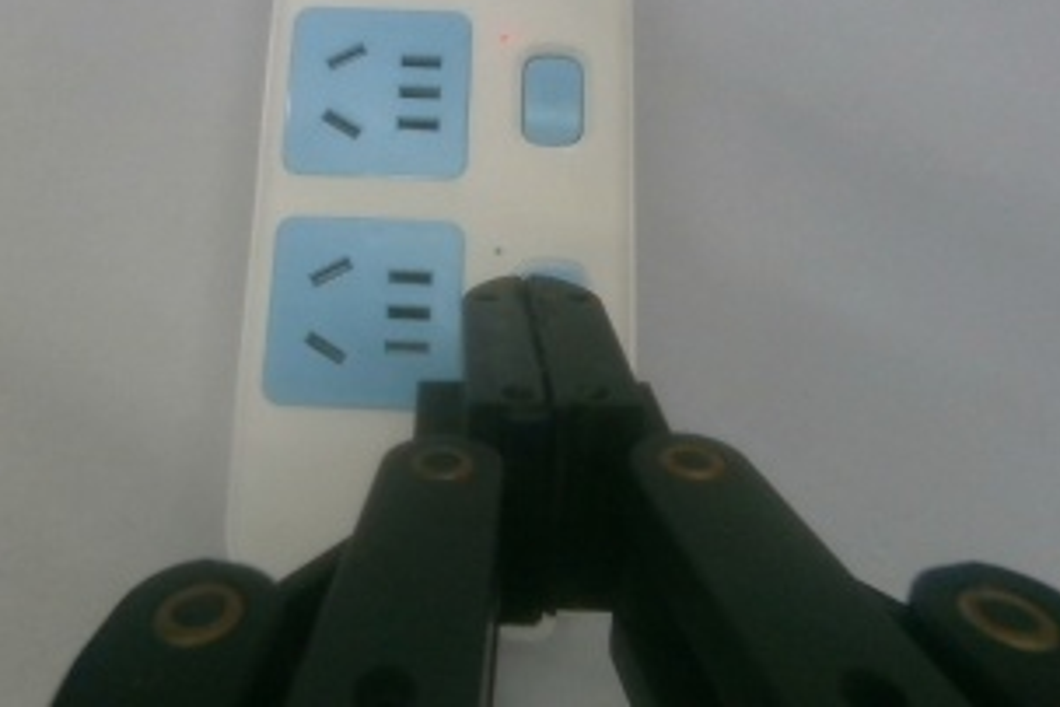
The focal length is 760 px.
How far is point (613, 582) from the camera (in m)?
0.078
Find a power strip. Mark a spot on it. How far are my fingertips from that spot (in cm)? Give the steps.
Where the fingertips would meet: pixel (517, 331), depth ≈ 11.2 cm
Power strip: pixel (446, 152), depth ≈ 14.1 cm
Ahead = object depth - fingertip depth = 14.1 - 11.2 = 2.9 cm
Right of the fingertips ≈ -1.1 cm
Down from the fingertips ≈ -3.1 cm
Straight-line distance = sqrt(ahead^2 + right^2 + down^2) = sqrt(2.9^2 + (-1.1)^2 + (-3.1)^2) = 4.4 cm
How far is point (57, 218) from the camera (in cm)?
16.8
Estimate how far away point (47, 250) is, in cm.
16.6
